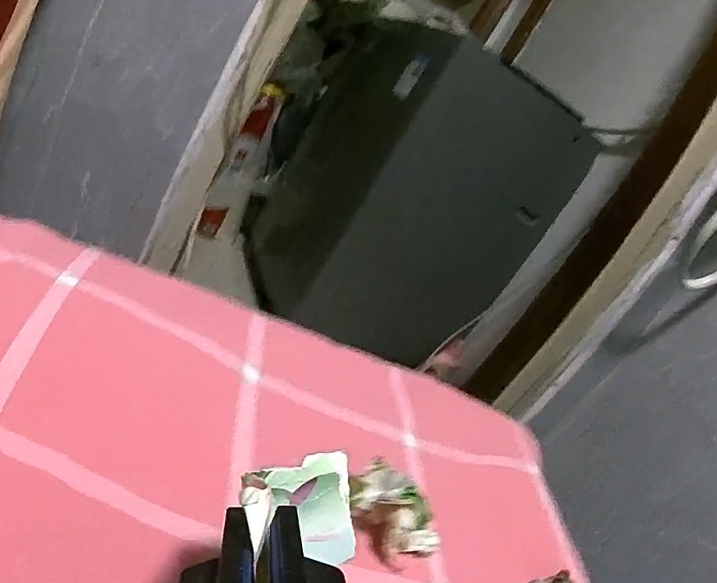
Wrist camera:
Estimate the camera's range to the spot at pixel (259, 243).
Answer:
Somewhere near 57 inches.
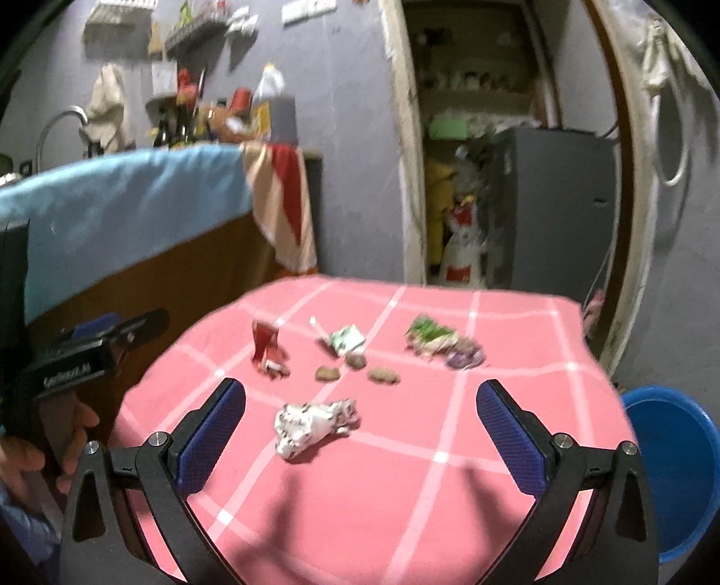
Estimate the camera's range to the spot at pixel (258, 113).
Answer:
Somewhere near 20 inches.
